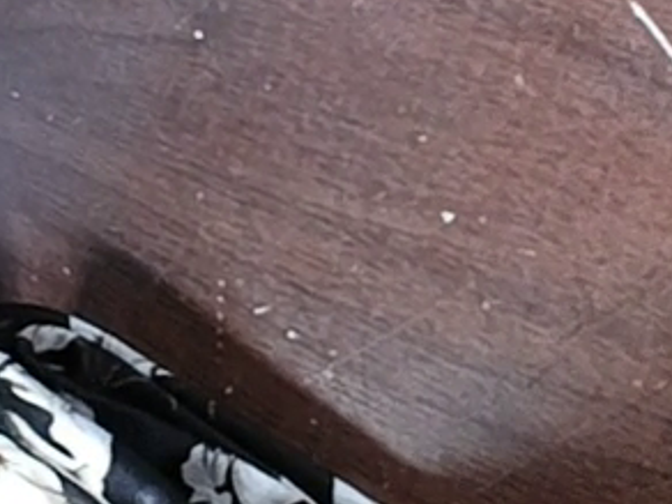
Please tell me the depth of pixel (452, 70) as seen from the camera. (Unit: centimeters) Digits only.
10.5
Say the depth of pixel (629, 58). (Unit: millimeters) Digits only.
93
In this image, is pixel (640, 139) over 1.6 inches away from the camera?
Yes
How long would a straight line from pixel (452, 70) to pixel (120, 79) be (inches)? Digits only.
2.5
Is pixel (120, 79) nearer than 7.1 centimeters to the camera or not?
No
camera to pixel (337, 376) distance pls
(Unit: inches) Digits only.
4.3
